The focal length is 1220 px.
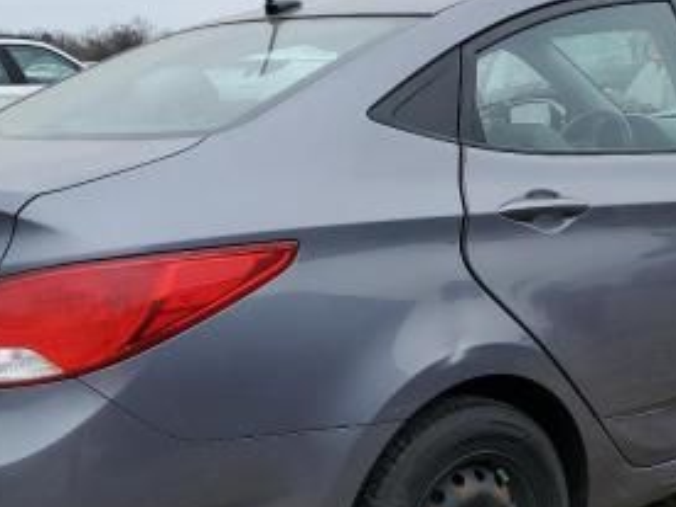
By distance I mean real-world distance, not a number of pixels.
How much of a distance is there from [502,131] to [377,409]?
2.56 feet

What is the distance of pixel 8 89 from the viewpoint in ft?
40.3

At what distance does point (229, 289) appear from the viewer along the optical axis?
7.49 ft

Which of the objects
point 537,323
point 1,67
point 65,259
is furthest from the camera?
point 1,67

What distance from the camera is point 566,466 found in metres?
2.89

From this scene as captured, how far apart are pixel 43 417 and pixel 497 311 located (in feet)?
3.16

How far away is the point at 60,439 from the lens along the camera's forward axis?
217cm

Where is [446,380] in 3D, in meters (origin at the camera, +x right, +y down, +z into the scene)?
(0.22, 0.26, 2.49)

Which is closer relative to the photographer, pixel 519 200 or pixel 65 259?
pixel 65 259

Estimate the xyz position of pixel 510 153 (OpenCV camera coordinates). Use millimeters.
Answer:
(392, -226, 2777)

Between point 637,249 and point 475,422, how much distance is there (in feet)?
2.08

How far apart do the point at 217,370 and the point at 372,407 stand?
328mm

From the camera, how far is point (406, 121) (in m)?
2.67

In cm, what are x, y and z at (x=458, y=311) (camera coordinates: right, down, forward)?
(25, 12, 253)

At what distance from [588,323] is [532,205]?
31 centimetres

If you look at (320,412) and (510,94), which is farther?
(510,94)

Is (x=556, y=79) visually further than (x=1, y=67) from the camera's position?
No

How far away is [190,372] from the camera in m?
2.23

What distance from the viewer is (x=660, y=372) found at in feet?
9.64

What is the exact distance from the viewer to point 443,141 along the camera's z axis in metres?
2.70

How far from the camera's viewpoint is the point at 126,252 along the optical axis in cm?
224

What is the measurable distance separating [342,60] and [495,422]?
870mm

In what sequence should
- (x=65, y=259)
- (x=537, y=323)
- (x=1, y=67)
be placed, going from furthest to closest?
(x=1, y=67)
(x=537, y=323)
(x=65, y=259)
